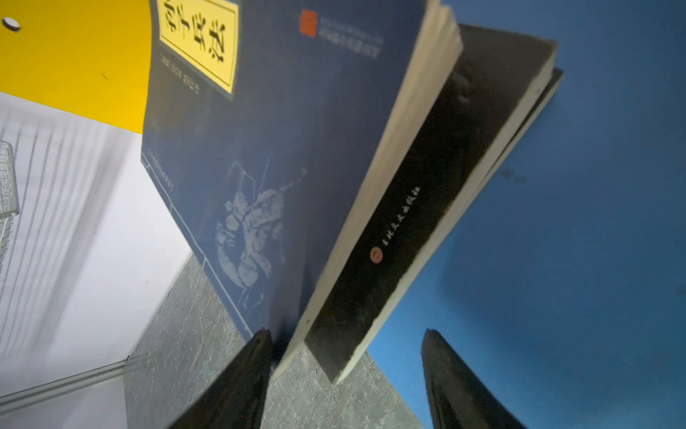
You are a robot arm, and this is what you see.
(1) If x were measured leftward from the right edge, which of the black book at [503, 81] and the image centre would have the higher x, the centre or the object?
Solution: the centre
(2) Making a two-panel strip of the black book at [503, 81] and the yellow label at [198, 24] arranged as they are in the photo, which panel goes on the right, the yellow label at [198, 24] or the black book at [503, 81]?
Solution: the black book
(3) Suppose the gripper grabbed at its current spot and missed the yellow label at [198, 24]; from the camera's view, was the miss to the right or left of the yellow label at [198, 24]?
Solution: right
